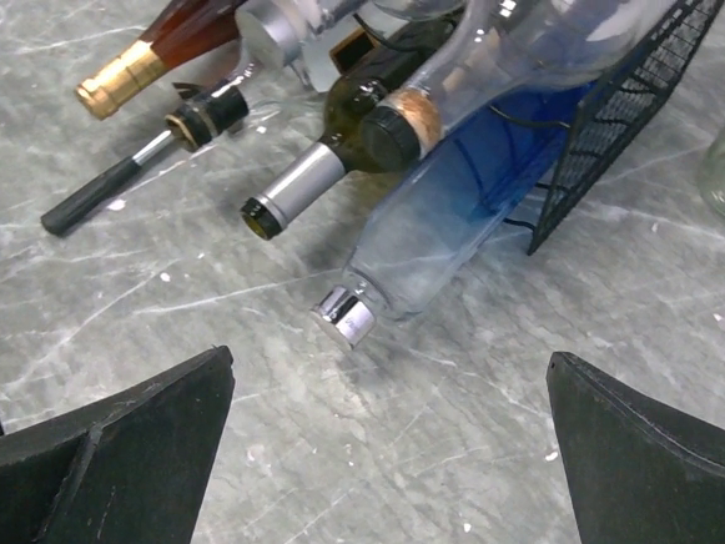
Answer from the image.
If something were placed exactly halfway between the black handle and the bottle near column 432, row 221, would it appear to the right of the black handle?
Yes.
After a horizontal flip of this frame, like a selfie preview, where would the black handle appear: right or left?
Right.
